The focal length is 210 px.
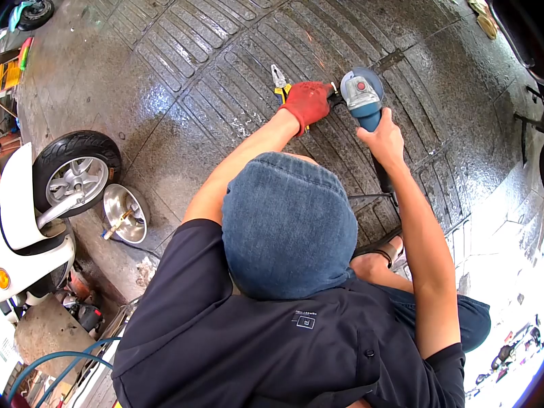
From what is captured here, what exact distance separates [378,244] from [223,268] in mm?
538

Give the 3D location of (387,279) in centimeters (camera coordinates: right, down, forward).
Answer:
(31.0, 19.9, 47.1)

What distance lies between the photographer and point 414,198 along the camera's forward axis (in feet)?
0.97

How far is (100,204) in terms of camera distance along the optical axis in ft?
2.48

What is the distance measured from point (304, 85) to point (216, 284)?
15.51 inches

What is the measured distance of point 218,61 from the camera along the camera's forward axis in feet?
1.52

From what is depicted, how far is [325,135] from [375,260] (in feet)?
1.25

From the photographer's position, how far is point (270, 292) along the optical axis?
0.21m

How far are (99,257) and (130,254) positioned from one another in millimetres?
289

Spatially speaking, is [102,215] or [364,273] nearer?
[364,273]

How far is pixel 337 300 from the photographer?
253 mm

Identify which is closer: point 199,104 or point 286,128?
point 286,128

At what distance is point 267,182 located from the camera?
0.16 metres

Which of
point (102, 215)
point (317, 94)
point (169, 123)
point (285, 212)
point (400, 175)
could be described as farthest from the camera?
point (102, 215)

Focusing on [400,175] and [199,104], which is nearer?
[400,175]

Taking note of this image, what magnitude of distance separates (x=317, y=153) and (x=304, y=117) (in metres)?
0.18

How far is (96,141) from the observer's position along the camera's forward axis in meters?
0.45

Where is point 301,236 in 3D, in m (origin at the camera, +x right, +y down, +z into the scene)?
(0.020, 0.023, 0.144)

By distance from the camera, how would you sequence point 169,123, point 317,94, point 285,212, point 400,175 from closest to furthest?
point 285,212
point 400,175
point 317,94
point 169,123

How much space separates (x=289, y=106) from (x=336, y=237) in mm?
303

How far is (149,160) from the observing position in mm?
621

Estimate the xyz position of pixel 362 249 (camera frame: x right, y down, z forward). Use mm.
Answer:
(298, 148, 629)

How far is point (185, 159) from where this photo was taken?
604 millimetres
